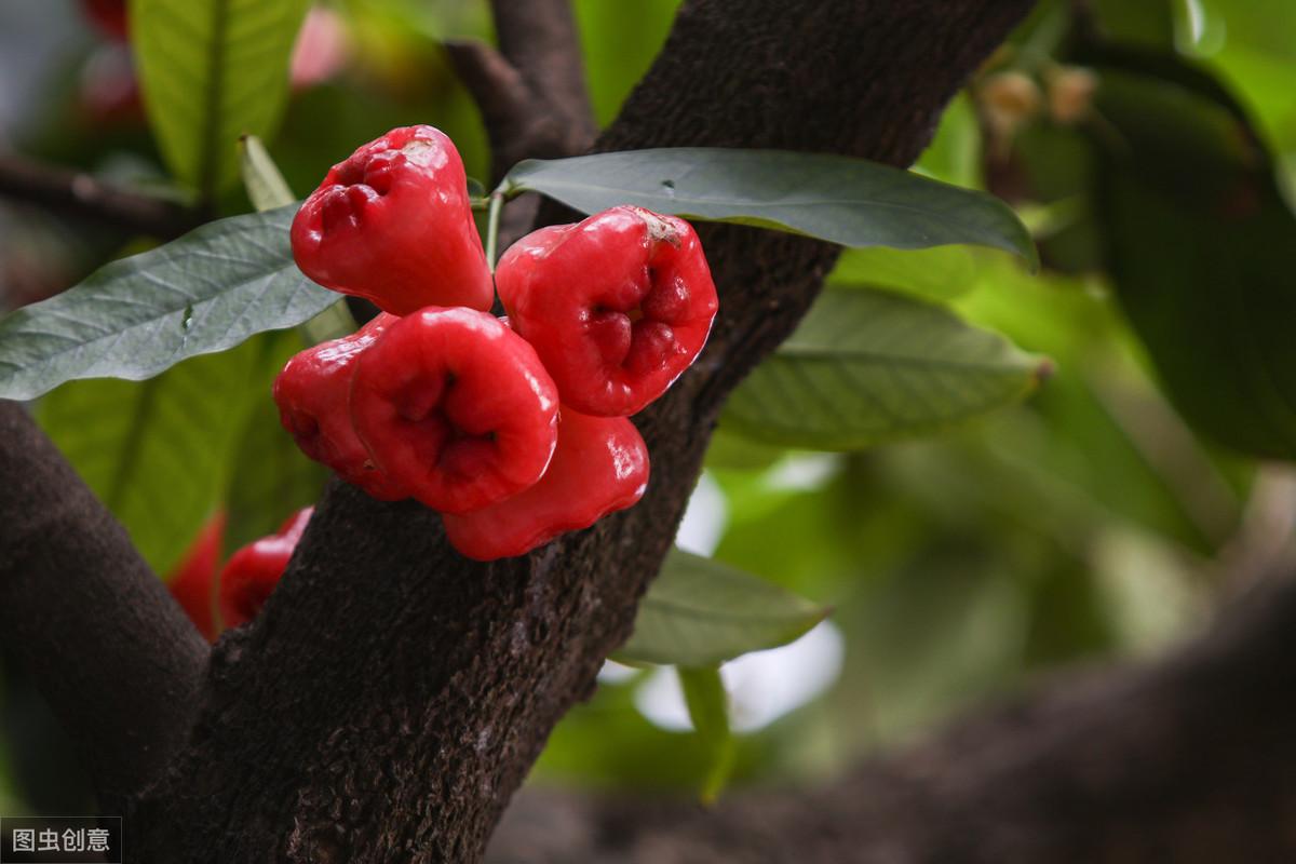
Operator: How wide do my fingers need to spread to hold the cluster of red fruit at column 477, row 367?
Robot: 85 millimeters
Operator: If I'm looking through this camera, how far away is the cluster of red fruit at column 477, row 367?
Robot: 391 millimeters
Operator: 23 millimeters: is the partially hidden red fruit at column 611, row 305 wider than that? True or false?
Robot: True
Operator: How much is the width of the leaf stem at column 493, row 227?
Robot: 3 millimeters
